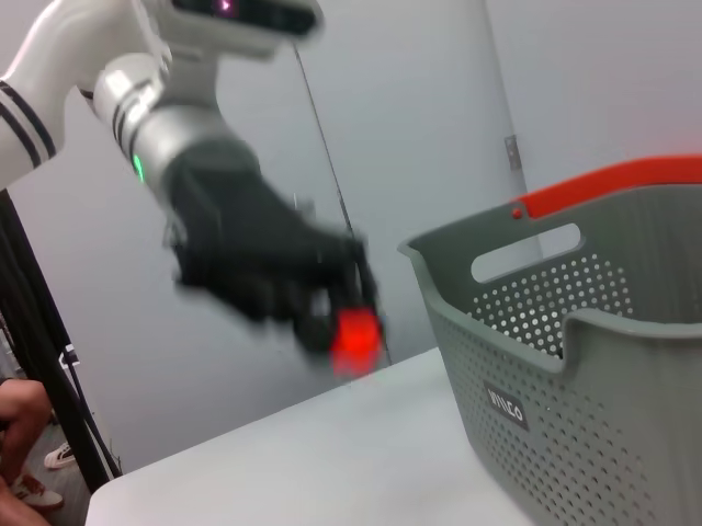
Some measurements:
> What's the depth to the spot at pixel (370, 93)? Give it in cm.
86 cm
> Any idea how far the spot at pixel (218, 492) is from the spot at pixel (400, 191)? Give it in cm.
44 cm
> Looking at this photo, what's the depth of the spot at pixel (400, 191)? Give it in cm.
89 cm
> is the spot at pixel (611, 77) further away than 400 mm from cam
yes
